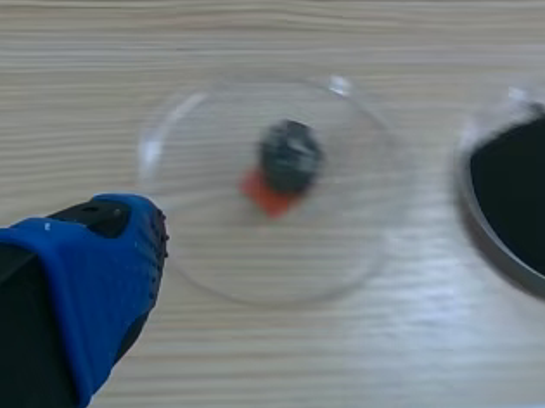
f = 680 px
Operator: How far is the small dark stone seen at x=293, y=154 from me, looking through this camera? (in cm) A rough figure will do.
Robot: 22
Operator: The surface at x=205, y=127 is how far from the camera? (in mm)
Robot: 249
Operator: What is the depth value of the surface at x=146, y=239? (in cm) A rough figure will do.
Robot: 11
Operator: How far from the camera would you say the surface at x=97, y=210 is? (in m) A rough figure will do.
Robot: 0.11
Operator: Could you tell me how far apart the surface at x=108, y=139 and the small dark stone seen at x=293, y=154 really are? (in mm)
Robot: 70
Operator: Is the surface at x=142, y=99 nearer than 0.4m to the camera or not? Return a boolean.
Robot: True
